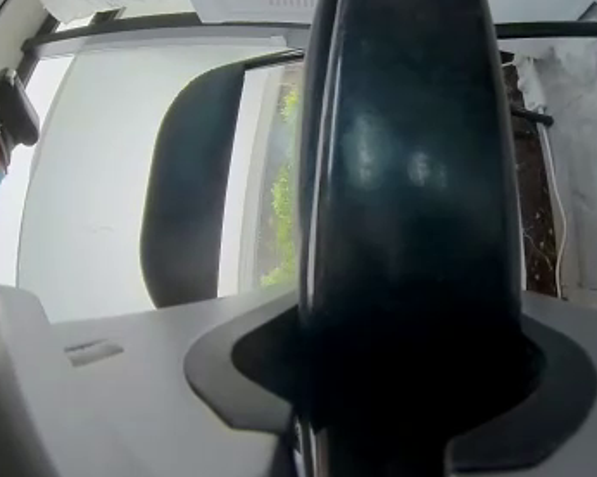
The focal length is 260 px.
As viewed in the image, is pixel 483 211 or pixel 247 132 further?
pixel 247 132

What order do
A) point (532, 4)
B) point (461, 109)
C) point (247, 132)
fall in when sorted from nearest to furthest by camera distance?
point (461, 109) < point (532, 4) < point (247, 132)

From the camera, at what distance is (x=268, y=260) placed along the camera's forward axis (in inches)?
35.93

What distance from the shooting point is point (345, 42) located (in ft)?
0.210

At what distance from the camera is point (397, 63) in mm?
60

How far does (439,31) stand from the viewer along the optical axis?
0.179 ft

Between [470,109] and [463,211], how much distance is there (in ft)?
0.099

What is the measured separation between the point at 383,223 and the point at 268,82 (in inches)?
40.27

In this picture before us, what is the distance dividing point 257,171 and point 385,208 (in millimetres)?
868

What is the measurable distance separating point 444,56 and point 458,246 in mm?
57

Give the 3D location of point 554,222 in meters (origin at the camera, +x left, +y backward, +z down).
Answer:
(-0.524, -0.387, 0.007)

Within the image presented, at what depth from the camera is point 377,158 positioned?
2.59 inches

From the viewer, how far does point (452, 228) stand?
6.2 cm

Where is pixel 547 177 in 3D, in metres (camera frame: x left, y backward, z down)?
(-0.529, -0.387, -0.097)

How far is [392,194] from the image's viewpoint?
6.6 centimetres

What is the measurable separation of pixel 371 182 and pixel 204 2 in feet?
1.902

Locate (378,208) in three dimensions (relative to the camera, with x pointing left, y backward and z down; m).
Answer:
(-0.021, -0.068, -0.007)

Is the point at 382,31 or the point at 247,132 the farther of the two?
the point at 247,132

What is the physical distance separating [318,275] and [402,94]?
5.6cm

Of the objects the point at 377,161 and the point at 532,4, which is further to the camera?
the point at 532,4

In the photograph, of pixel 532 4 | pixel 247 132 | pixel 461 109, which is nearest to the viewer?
pixel 461 109

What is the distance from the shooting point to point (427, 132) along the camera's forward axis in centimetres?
6.0

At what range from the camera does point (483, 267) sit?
6.1cm
